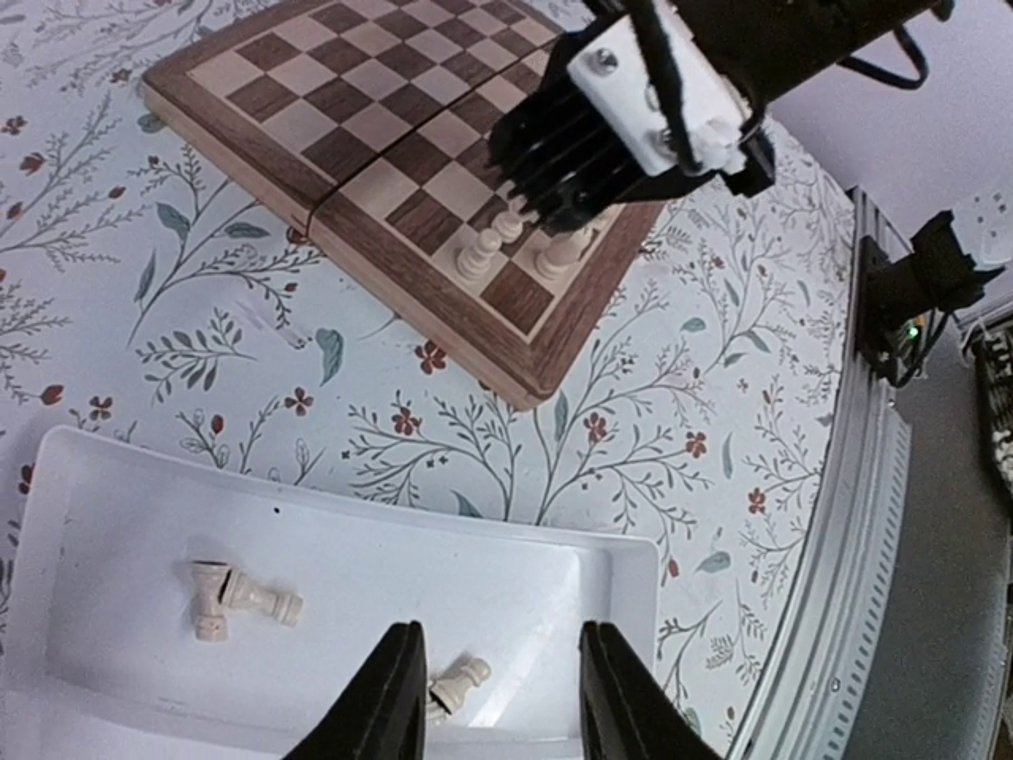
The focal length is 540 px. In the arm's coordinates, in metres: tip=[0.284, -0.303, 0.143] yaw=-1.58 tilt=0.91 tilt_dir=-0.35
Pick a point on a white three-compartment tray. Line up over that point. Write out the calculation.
White three-compartment tray: at (106, 657)
Going straight down, the gripper lands at: (375, 607)
Error right in the image ~ -0.115 m
Error up in the image ~ -0.035 m
Image right, in the arm's axes = (cos(yaw), sin(yaw)) = (cos(-1.58), sin(-1.58)) = (-0.009, -1.000)
Image up, in the arm's axes = (-sin(yaw), cos(yaw)) = (1.000, -0.009)
Move = error right * image right + error up * image up = -0.115 * (-0.009, -1.000) + (-0.035) * (1.000, -0.009) = (-0.034, 0.115) m
New position = tip + move = (0.284, -0.303) + (-0.034, 0.115) = (0.250, -0.188) m
Distance to move = sqrt((-0.034)**2 + 0.115**2) = 0.120 m
Lined up before moving (within 0.02 m)? 0.120 >= 0.02, so no
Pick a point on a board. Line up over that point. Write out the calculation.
Board: at (350, 111)
Going straight down, the gripper lands at: (375, 607)
Error right in the image ~ -0.044 m
Error up in the image ~ 0.245 m
Image right, in the arm's axes = (cos(yaw), sin(yaw)) = (cos(-1.58), sin(-1.58)) = (-0.009, -1.000)
Image up, in the arm's axes = (-sin(yaw), cos(yaw)) = (1.000, -0.009)
Move = error right * image right + error up * image up = -0.044 * (-0.009, -1.000) + 0.245 * (1.000, -0.009) = (0.245, 0.042) m
New position = tip + move = (0.284, -0.303) + (0.245, 0.042) = (0.529, -0.261) m
Distance to move = sqrt(0.245**2 + 0.042**2) = 0.249 m
Lined up before moving (within 0.02 m)? 0.249 >= 0.02, so no
